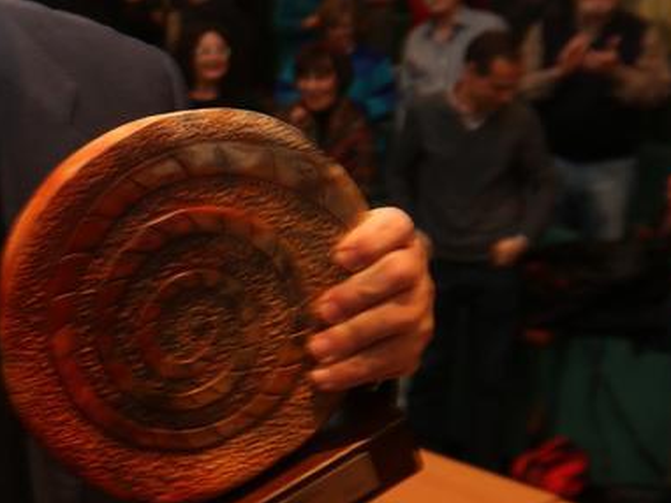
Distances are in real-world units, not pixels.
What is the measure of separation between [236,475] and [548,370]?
3111mm

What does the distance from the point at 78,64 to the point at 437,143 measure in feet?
9.21

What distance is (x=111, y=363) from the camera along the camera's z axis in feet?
2.95

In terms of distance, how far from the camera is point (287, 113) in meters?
4.25

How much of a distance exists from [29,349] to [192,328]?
0.41 feet

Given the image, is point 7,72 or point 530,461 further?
point 530,461

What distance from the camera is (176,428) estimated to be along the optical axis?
0.94 meters

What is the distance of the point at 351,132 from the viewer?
13.5 feet

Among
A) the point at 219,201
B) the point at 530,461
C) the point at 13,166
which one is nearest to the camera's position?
the point at 219,201

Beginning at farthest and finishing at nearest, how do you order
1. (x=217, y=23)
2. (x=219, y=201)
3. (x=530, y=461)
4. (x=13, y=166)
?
(x=217, y=23), (x=530, y=461), (x=13, y=166), (x=219, y=201)

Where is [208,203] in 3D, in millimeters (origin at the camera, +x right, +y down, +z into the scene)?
(-92, -35, 901)

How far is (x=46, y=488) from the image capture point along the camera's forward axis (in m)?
1.06

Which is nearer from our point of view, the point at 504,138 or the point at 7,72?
the point at 7,72

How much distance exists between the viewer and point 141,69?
1188 millimetres

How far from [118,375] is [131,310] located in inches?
2.0

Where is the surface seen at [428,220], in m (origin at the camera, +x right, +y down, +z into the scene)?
(0.29, -0.10, 3.95)

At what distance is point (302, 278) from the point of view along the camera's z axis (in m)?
0.95

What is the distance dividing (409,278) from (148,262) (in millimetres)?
203

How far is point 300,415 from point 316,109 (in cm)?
315

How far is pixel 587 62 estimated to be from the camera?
4.45 meters

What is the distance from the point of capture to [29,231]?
0.84m

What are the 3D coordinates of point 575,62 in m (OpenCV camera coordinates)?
(0.83, -0.67, 4.46)

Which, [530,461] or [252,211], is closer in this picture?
[252,211]
